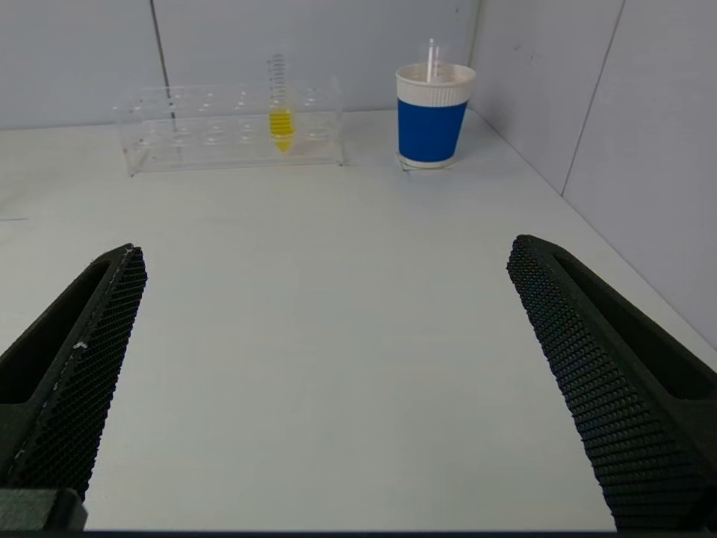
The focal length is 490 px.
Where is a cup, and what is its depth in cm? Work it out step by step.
Location: (433, 98)
Endpoints: (435, 69), (435, 167)
Span in pixels = 167 - 69 = 98 px
Actual span ~ 10.1 cm
Depth = focal length * actual span / span in pixels = 490 * 10.1 / 98 = 50.5 cm
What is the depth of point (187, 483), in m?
0.239
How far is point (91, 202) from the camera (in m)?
0.484
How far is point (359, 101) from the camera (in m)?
0.669
